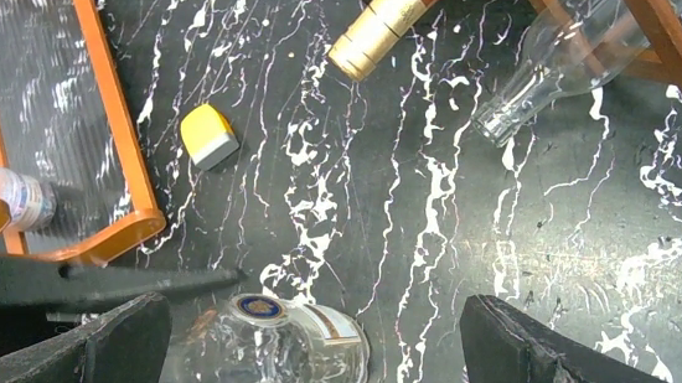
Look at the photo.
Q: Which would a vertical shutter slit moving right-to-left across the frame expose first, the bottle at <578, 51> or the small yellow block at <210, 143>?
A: the bottle
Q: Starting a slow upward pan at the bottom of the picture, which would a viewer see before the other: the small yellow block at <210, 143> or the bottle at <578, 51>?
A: the small yellow block
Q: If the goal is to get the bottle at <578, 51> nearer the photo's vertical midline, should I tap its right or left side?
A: right
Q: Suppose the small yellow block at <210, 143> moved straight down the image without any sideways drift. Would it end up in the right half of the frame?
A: no
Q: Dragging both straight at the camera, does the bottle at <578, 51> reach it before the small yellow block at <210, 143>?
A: yes
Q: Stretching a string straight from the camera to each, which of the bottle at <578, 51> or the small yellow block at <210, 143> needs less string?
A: the bottle
